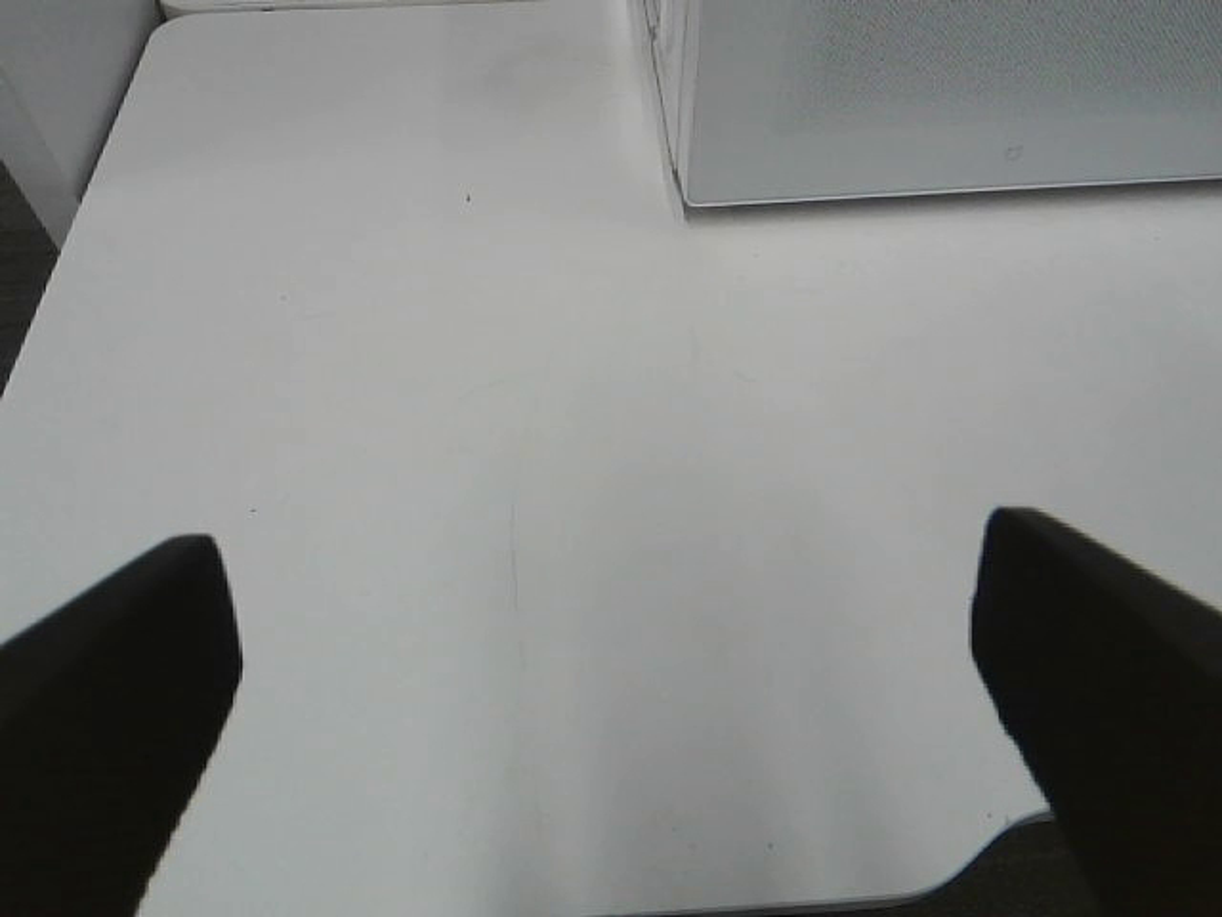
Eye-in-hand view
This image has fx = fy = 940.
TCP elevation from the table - 0.24m
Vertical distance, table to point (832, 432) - 0.00m
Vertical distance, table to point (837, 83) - 0.09m
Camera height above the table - 0.35m
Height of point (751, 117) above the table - 0.07m
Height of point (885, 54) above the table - 0.10m
